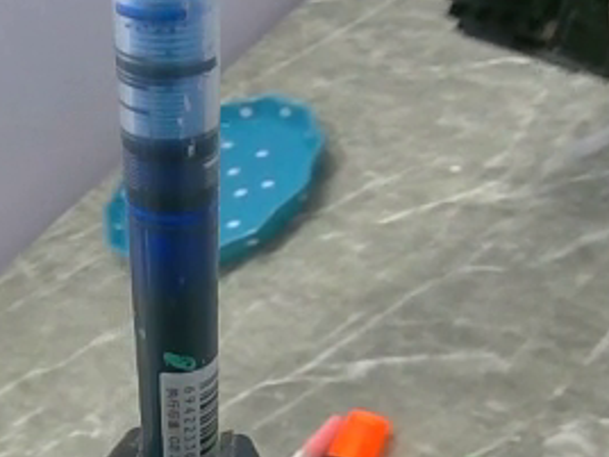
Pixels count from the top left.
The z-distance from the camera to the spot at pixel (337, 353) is 575 mm.
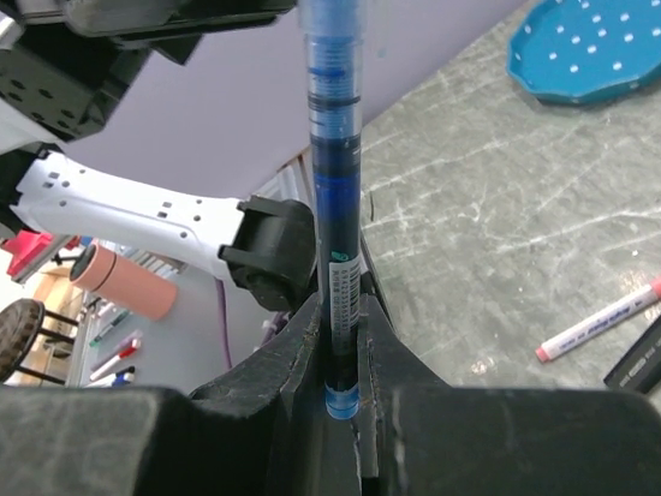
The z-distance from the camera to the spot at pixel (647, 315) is 317 mm.
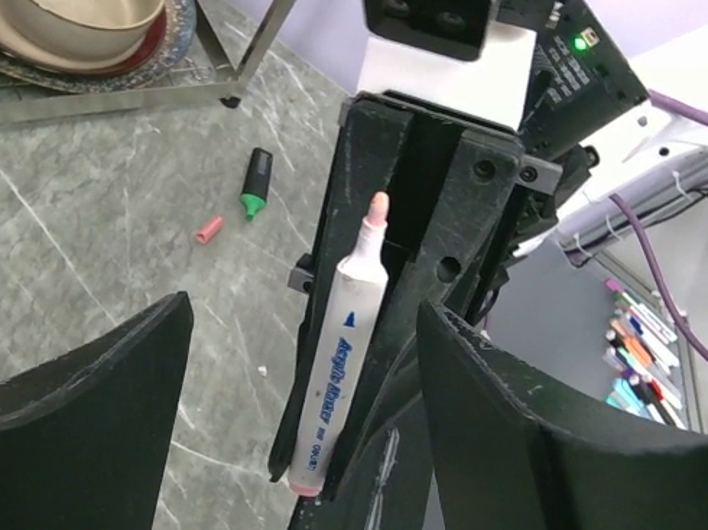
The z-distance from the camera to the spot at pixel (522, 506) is 73 mm.
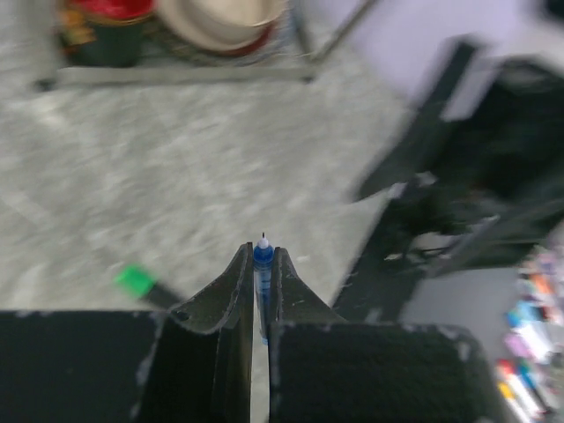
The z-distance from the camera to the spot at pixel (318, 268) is 506 mm.
